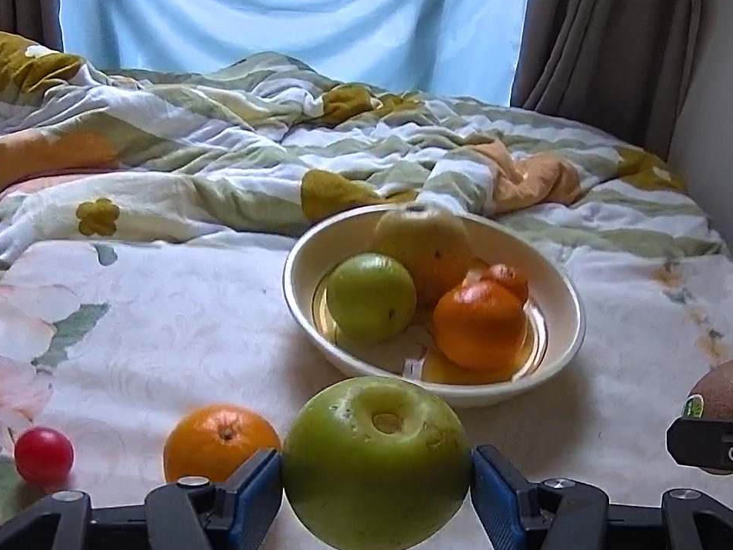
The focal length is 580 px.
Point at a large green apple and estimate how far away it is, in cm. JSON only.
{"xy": [376, 465], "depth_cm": 12.4}
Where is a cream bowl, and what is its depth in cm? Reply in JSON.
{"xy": [561, 323], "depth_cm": 36.0}
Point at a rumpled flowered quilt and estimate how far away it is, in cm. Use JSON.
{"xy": [69, 154], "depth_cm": 78.3}
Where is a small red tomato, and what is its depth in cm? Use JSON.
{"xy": [44, 454], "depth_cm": 24.0}
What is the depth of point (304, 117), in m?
1.061
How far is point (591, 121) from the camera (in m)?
1.365
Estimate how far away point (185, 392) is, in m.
0.307
